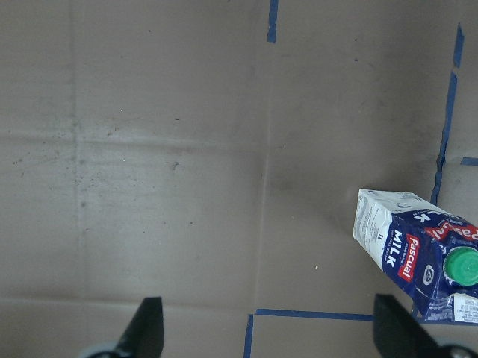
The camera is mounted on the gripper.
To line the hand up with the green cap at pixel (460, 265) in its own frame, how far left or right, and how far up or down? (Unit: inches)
Move the gripper 6.6 in to the right and 1.0 in down.
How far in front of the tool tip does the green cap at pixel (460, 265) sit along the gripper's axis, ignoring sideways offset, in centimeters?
The green cap at pixel (460, 265): 12.4 cm.
